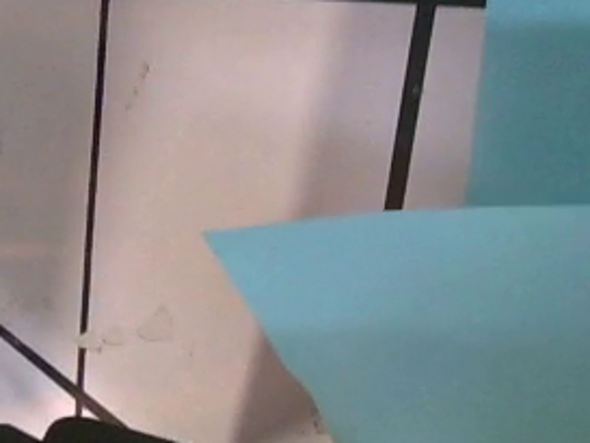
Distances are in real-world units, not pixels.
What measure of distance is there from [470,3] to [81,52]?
120 millimetres

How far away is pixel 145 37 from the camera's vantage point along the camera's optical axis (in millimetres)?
189

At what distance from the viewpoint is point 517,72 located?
0.11 m

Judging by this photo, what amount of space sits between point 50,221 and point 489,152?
0.477ft

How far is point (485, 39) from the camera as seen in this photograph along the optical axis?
0.387 feet

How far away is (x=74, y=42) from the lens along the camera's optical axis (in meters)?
0.22

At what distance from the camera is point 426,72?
0.13 metres

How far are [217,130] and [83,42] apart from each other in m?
0.06

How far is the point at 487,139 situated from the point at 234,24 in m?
0.07

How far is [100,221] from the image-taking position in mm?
207

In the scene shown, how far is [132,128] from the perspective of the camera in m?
0.20

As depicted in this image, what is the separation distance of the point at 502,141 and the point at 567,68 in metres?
0.01

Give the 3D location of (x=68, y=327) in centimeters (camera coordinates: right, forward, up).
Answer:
(-5.9, 22.4, -2.8)

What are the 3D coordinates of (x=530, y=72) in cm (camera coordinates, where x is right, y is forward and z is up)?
(3.1, 11.2, 1.9)

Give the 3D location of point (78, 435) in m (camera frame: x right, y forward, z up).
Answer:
(-0.032, 0.127, -0.032)

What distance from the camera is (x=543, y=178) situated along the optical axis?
0.11 meters

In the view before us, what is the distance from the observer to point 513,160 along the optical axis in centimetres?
11.4
